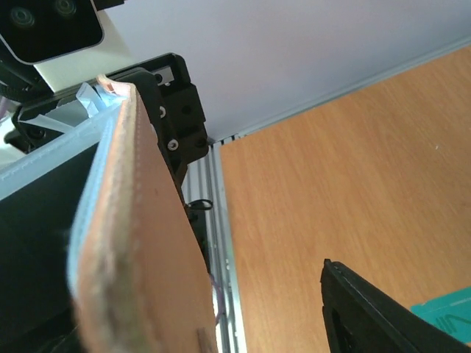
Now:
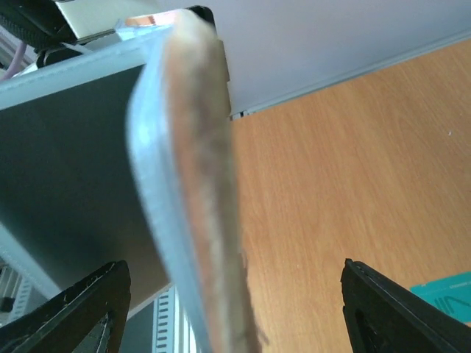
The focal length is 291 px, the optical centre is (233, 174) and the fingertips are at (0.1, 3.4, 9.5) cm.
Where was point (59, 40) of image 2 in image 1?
[37, 92]
